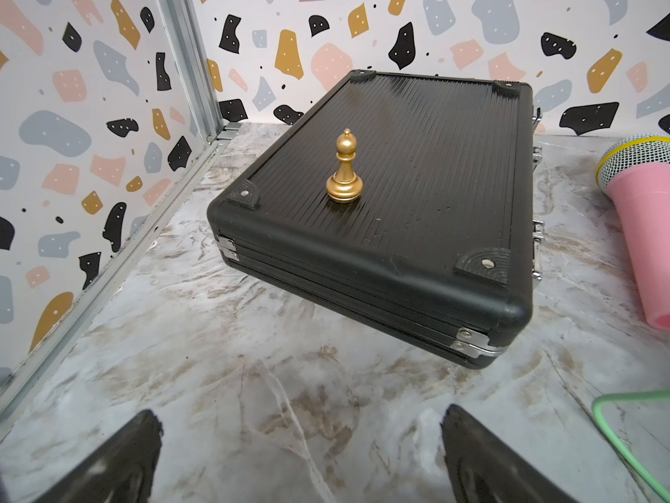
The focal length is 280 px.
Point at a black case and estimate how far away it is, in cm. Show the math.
Location: (382, 195)
Edge pixels: (282, 134), (538, 243)
Size in the image = √((538 - 282)² + (243 - 134)²) = 278 px
Real size ≈ 20.5 cm
Distance from the camera = focal length × real size / size in the image = 280 × 20.5 / 278 = 20.6 cm
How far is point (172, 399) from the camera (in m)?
0.180
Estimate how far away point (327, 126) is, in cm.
26.7
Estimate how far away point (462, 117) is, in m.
0.258
